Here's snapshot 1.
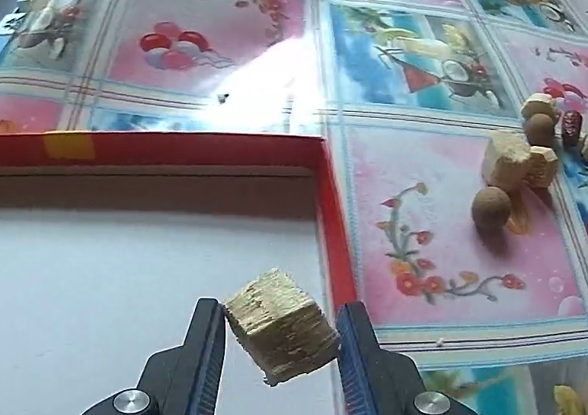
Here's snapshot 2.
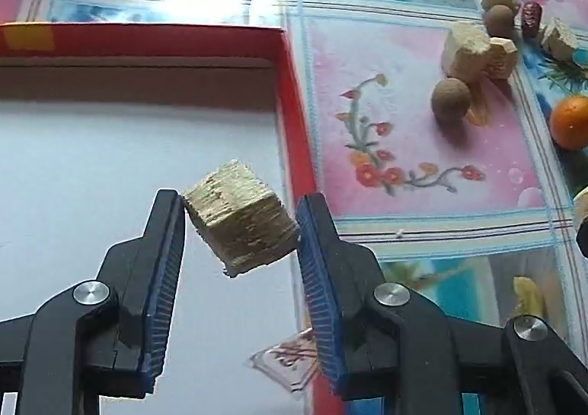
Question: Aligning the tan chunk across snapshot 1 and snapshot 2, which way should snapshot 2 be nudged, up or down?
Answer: down

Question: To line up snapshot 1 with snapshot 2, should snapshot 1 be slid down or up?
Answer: up

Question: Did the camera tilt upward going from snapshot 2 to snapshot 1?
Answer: yes

